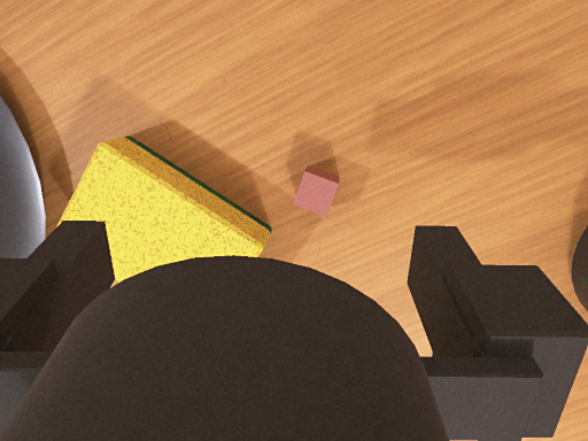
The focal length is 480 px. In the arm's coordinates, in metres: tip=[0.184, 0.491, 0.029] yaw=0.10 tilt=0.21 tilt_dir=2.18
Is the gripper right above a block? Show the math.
Block: at (316, 191)
Where the gripper would land: (293, 186)
Error right in the image ≈ 0.014 m
Error up in the image ≈ 0.003 m
Image right, in the arm's axes = (cos(yaw), sin(yaw)) = (cos(0.10), sin(0.10)) = (0.995, 0.100)
Image up, in the arm's axes = (-sin(yaw), cos(yaw)) = (-0.100, 0.995)
Move = error right * image right + error up * image up = 0.014 * (0.995, 0.100) + 0.003 * (-0.100, 0.995) = (0.014, 0.004) m
New position = tip + move = (0.184, 0.491) + (0.014, 0.004) = (0.198, 0.495) m
Length of the move = sqrt(0.014^2 + 0.004^2) = 0.015 m
Lined up (within 0.02 m)? 0.015 < 0.02, so yes
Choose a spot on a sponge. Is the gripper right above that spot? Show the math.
Sponge: at (159, 210)
Where the gripper would land: (293, 186)
Error right in the image ≈ -0.066 m
Error up in the image ≈ -0.007 m
Image right, in the arm's axes = (cos(yaw), sin(yaw)) = (cos(0.10), sin(0.10)) = (0.995, 0.100)
Image up, in the arm's axes = (-sin(yaw), cos(yaw)) = (-0.100, 0.995)
Move = error right * image right + error up * image up = -0.066 * (0.995, 0.100) + (-0.007) * (-0.100, 0.995) = (-0.065, -0.014) m
New position = tip + move = (0.184, 0.491) + (-0.065, -0.014) = (0.119, 0.477) m
Length of the move = sqrt((-0.065)^2 + (-0.014)^2) = 0.066 m
Lined up (within 0.02 m)? 0.066 >= 0.02, so no
